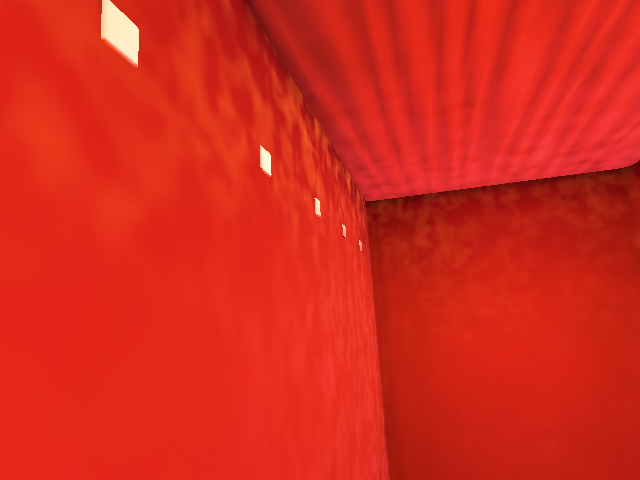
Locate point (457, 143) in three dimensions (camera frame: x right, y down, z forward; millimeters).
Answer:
(303, -213, 869)

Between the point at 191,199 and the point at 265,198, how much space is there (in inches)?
5.83

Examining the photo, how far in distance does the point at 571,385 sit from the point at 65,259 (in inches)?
49.24

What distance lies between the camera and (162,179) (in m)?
0.259

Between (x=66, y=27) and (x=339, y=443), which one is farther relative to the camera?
(x=339, y=443)

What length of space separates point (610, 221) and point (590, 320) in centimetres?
28.3

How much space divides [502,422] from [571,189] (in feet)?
2.267

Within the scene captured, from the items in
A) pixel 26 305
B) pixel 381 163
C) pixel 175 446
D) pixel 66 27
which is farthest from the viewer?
pixel 381 163

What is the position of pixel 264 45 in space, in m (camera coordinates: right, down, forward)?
(-0.068, -0.239, 0.484)

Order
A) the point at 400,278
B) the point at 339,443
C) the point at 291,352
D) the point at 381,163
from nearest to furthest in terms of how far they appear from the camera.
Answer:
the point at 291,352
the point at 339,443
the point at 381,163
the point at 400,278

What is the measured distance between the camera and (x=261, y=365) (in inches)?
14.83

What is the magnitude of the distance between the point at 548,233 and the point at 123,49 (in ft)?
3.927

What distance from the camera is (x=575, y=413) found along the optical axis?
105.3cm

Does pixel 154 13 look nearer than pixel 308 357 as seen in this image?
Yes

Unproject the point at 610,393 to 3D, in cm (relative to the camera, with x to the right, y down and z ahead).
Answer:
(76.7, 40.5, 104.0)

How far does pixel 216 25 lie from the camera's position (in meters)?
0.361

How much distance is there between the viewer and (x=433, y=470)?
1120mm

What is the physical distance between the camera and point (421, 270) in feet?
3.986

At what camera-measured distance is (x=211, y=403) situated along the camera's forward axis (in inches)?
11.28

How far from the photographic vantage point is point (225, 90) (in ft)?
1.197

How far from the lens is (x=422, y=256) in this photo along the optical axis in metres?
1.221

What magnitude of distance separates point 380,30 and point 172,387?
470 mm

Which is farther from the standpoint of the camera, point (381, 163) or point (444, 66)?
point (381, 163)
